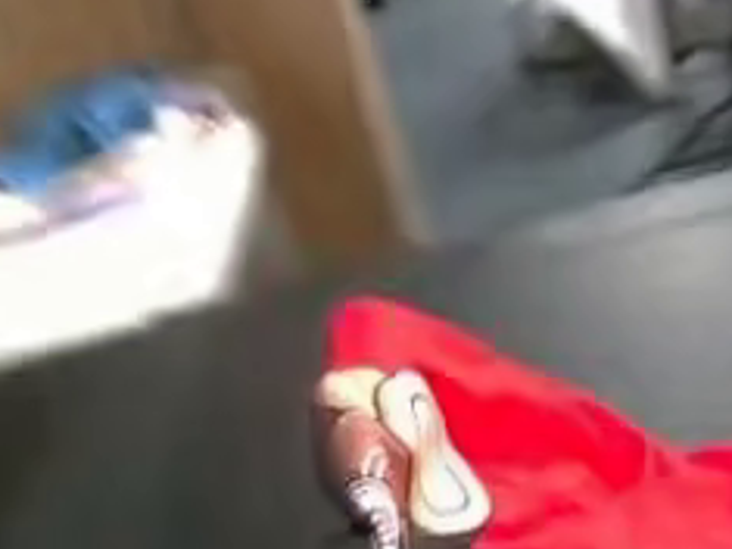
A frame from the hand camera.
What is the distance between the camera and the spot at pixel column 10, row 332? 0.685 meters.
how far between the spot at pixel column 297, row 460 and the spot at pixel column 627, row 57 2.851 meters.
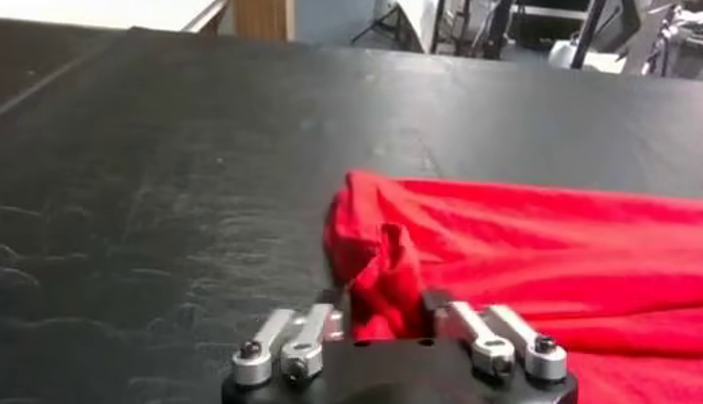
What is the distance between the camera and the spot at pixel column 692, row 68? 2.977 meters.
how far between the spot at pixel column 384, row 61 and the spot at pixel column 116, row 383 0.449 meters.
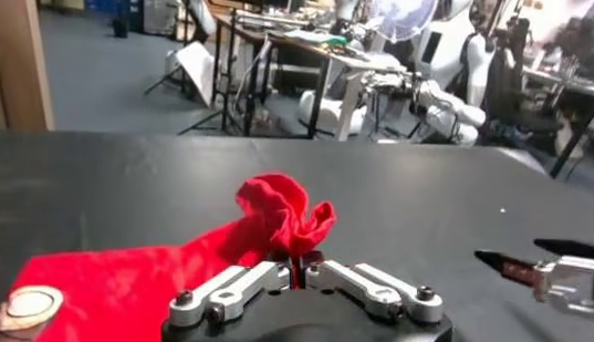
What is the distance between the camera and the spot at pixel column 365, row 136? 3.147 meters.
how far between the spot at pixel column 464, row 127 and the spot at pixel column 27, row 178 1.905 meters.
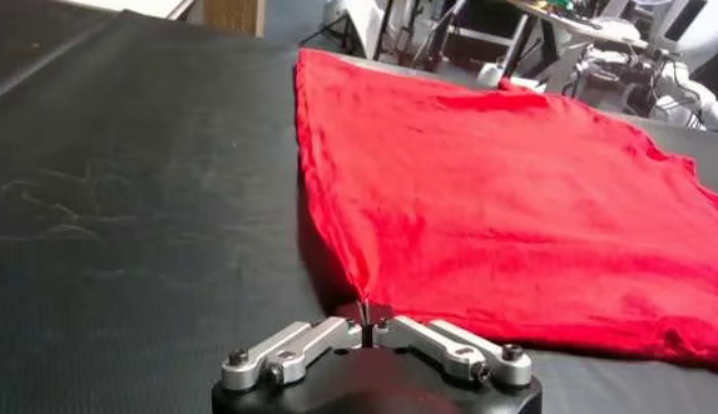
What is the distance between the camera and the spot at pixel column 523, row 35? 2.299 meters.
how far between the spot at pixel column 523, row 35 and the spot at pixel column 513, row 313 2.407 meters.
